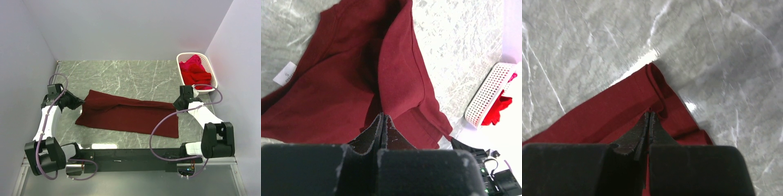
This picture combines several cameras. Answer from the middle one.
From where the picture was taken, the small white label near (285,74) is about 19.1 centimetres away.
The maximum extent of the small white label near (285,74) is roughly 3.1 centimetres.
